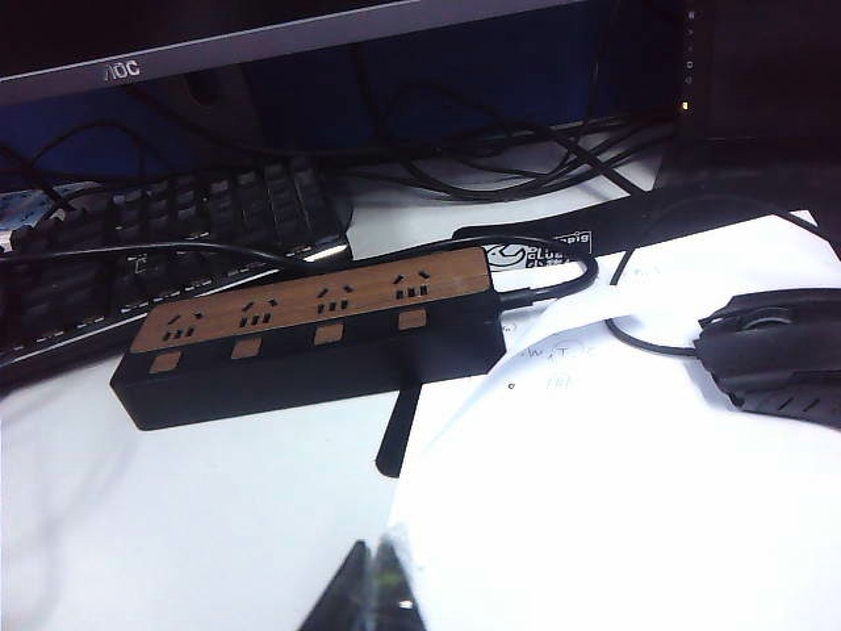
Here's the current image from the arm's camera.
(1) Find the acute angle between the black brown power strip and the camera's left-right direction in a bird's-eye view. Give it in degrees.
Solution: approximately 2 degrees
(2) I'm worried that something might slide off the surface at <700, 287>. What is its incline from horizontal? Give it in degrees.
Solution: approximately 1 degree
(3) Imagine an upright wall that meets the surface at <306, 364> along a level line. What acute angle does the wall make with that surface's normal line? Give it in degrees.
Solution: approximately 83 degrees
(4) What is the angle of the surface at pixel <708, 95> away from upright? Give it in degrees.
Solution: approximately 1 degree
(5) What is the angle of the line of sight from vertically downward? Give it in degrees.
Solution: approximately 53 degrees
